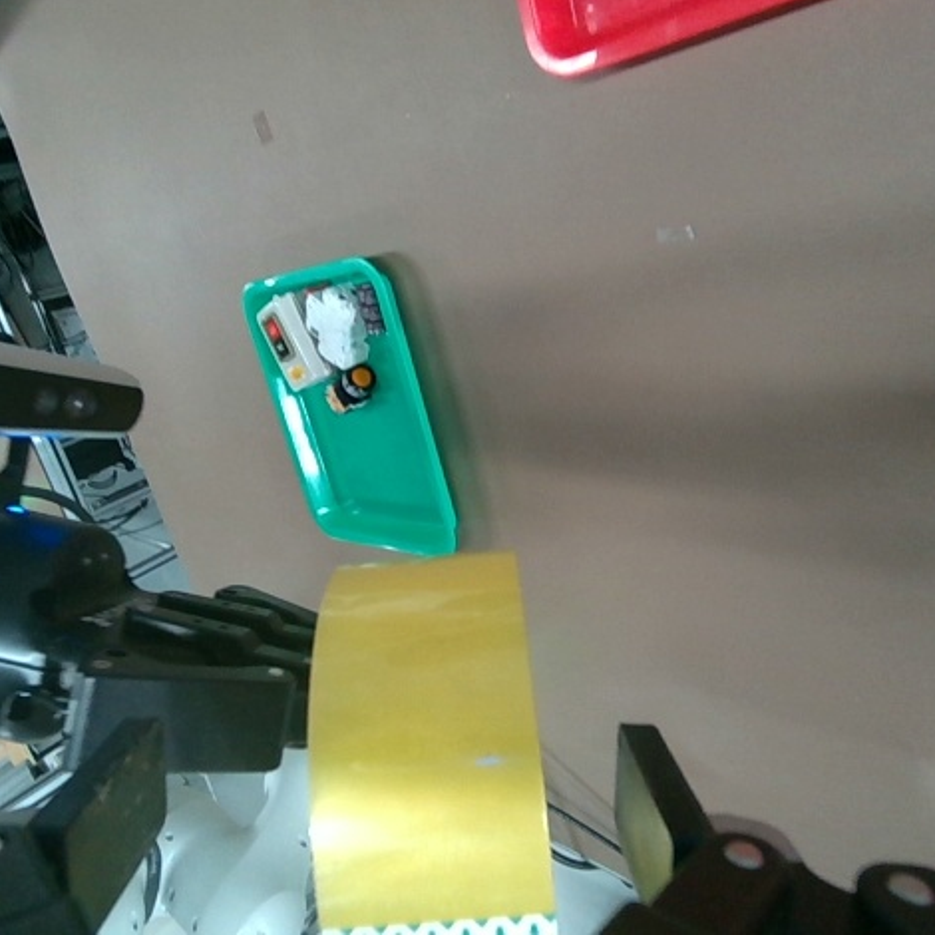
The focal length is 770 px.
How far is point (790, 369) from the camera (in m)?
0.529
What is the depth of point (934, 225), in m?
0.437
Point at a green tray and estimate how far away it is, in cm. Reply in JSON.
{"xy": [371, 472], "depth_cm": 92.5}
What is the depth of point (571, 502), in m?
0.722
